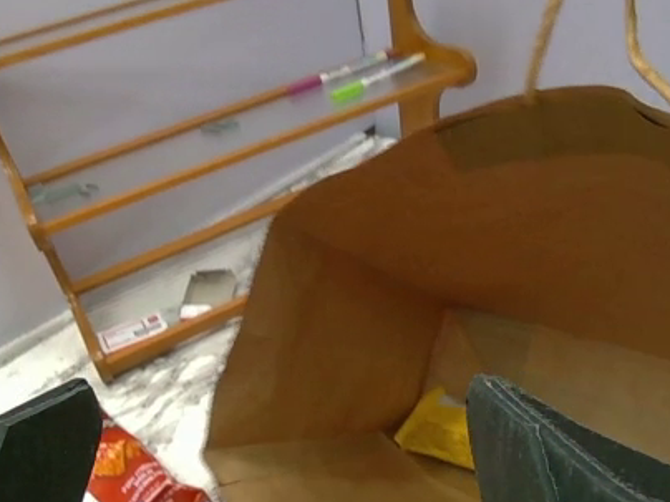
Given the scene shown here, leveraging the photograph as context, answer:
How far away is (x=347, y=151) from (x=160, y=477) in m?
0.617

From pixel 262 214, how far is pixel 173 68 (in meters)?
0.201

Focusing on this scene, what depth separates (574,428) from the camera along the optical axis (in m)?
0.106

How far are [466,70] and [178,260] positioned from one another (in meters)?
0.395

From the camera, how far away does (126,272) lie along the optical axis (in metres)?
0.757

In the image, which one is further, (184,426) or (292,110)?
(292,110)

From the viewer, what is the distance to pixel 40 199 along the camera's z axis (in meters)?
0.626

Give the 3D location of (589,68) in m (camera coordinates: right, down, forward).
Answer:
(0.296, -0.211, 0.785)

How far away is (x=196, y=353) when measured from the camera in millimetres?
635

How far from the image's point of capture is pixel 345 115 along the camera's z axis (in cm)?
66.9

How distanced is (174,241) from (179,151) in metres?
0.142

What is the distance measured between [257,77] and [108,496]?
0.582m

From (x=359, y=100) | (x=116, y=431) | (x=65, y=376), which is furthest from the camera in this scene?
(x=359, y=100)

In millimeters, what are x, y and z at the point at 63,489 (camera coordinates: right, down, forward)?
(-53, 46, 120)

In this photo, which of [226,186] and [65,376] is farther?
[226,186]

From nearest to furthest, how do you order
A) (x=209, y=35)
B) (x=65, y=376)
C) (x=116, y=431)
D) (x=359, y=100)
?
(x=116, y=431), (x=65, y=376), (x=359, y=100), (x=209, y=35)

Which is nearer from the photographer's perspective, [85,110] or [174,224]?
[85,110]

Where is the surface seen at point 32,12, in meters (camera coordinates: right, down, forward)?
(-0.296, -0.232, 0.643)

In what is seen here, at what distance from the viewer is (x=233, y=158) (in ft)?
2.061

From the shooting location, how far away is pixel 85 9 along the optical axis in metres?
0.680

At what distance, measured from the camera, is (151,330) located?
2.099 ft

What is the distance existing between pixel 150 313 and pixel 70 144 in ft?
0.670

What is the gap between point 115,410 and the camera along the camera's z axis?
58.5 centimetres
